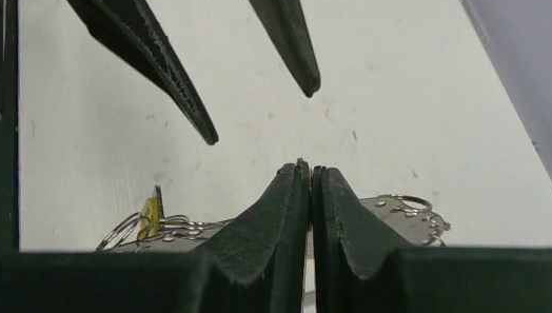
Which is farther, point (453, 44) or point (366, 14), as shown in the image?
point (453, 44)

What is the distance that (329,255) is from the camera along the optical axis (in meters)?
0.085

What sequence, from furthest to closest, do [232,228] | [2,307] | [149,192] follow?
[149,192]
[232,228]
[2,307]

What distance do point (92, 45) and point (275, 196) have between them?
40.8 centimetres

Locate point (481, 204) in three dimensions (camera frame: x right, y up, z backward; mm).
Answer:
(275, -65, -593)

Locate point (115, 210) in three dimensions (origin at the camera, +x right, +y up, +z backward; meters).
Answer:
(-0.133, -0.044, -0.401)

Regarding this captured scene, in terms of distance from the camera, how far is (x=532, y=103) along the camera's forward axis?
0.746 metres

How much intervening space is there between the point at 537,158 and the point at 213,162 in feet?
1.752

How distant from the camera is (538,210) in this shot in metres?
0.637

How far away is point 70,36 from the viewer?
45.5 centimetres

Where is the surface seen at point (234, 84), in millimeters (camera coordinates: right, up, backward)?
(-45, 80, -511)

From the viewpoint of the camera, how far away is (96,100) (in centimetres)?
43.7

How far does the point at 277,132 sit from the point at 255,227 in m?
0.415

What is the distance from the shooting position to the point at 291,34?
0.513 feet

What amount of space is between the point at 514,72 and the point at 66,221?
73.7 centimetres

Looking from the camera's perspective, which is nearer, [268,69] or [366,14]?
[268,69]

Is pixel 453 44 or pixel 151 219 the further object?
pixel 453 44

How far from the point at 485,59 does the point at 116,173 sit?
2.096ft

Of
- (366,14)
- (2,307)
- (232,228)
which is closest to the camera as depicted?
(2,307)

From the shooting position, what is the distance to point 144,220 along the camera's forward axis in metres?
0.402

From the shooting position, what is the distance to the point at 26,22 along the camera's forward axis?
1.454 ft

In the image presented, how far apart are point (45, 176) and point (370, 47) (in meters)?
0.442

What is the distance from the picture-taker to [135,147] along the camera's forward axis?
0.432m
